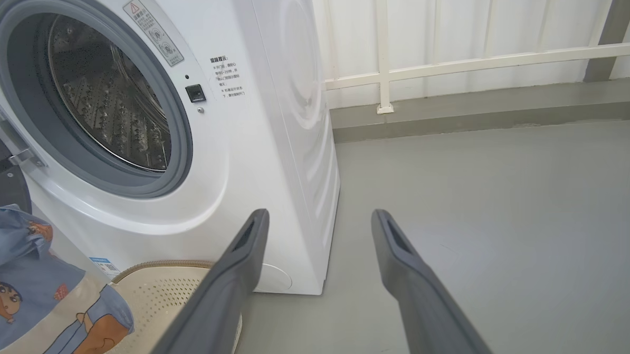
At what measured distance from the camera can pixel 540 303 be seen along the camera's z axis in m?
0.449

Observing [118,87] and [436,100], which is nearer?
[118,87]

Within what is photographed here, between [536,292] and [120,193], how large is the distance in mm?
780

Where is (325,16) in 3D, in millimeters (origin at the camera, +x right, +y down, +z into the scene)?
(42, -581, 937)

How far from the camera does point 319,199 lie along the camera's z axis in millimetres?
549

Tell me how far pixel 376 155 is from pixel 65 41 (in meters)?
0.871

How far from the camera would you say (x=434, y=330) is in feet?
0.201

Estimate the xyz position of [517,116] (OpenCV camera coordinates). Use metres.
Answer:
(0.732, -0.216, 0.927)

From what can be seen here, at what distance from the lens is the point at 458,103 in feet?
3.469

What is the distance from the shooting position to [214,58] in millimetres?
284

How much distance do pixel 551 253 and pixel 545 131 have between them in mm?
577

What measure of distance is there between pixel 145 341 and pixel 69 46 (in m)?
0.587

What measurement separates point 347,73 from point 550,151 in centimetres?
73.0

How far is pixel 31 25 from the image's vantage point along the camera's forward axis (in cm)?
34.0

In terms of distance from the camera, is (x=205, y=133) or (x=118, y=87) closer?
(x=205, y=133)

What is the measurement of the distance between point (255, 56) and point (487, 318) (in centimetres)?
55.2

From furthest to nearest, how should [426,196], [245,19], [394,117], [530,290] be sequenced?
1. [394,117]
2. [426,196]
3. [530,290]
4. [245,19]

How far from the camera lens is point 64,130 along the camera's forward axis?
44.8cm

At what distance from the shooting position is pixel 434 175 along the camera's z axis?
0.809 meters

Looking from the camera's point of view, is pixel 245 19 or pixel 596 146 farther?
pixel 596 146

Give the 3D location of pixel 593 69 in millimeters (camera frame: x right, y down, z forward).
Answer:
(1090, -422, 969)

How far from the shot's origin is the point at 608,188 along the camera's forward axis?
24.64 inches

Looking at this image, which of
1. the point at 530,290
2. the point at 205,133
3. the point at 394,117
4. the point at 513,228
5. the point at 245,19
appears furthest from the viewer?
the point at 394,117
